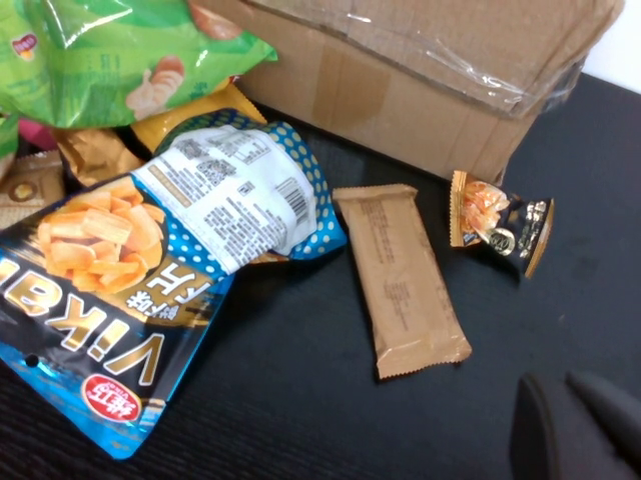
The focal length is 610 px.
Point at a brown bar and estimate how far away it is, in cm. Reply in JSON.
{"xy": [401, 280], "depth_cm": 41.2}
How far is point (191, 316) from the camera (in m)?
0.371
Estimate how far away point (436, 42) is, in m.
0.367
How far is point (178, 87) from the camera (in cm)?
40.8
